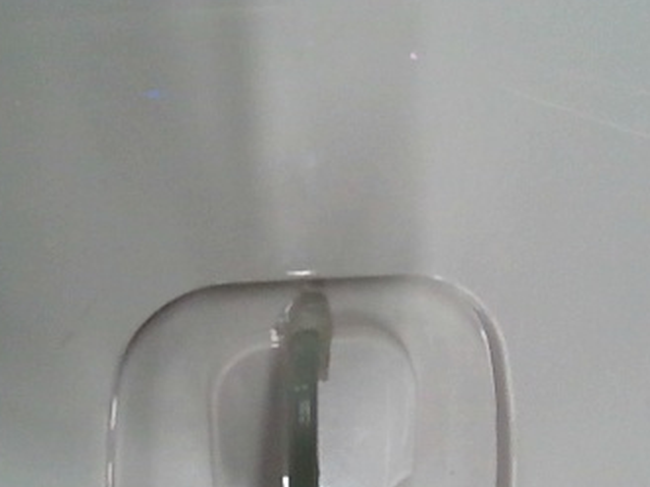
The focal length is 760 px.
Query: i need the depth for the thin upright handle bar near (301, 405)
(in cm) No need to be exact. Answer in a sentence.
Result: The thin upright handle bar near (301, 405) appears at a camera distance of 17 centimeters.
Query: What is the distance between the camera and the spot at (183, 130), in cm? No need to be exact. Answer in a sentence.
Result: From the viewpoint of this photo, the spot at (183, 130) is 16 centimeters away.
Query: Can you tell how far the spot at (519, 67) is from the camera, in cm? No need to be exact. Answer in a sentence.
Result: The camera sees the spot at (519, 67) at a depth of 18 centimeters.
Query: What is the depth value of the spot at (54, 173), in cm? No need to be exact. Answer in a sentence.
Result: From the viewpoint of this photo, the spot at (54, 173) is 16 centimeters away.
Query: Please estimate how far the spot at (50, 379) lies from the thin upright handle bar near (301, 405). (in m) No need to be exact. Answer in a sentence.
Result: As the crow flies, the spot at (50, 379) to the thin upright handle bar near (301, 405) is 0.06 meters.
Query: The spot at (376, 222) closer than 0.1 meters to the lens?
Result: Nope
